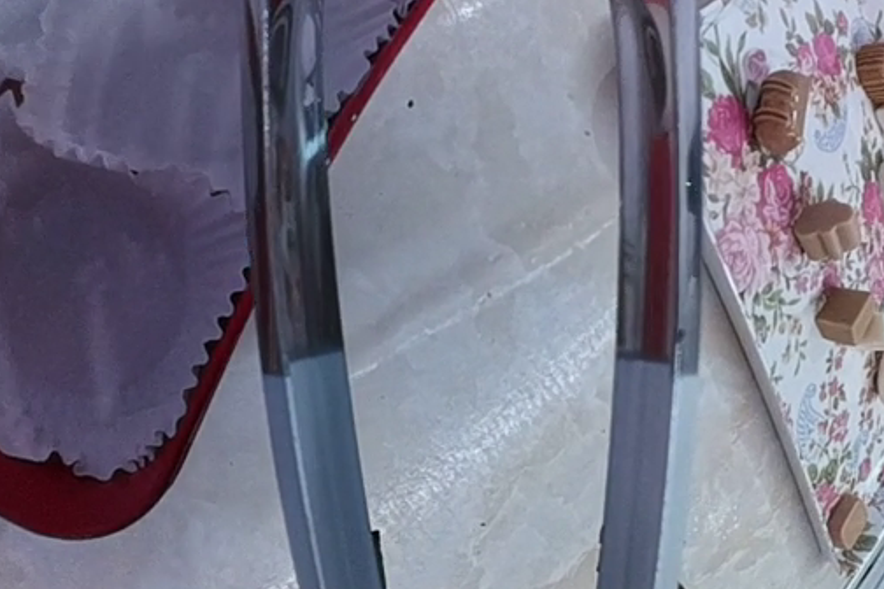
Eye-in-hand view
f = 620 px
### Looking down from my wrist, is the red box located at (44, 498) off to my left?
Yes

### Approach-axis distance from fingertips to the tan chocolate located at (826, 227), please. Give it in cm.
14.1 cm

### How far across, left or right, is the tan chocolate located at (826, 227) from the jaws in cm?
Right by 13.7 cm

